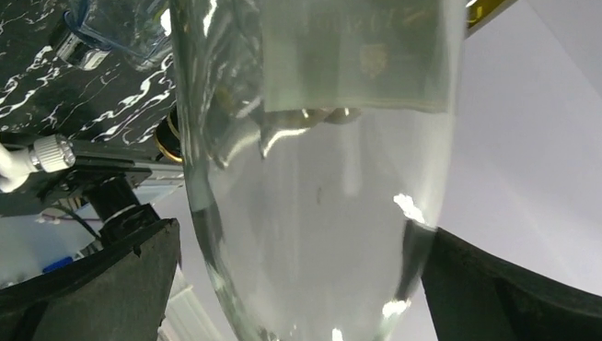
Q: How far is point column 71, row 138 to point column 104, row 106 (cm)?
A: 6.2 centimetres.
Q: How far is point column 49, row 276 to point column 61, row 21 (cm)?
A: 28.5 centimetres.
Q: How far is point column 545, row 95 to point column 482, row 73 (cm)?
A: 12.6 centimetres.
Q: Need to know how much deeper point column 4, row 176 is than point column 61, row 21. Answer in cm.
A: 11.2 centimetres.
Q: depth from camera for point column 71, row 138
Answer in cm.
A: 46.1 centimetres.
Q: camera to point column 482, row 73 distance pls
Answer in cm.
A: 79.0 centimetres.
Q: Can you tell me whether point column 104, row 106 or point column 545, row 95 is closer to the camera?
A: Point column 104, row 106.
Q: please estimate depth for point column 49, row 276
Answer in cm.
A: 8.8 centimetres.
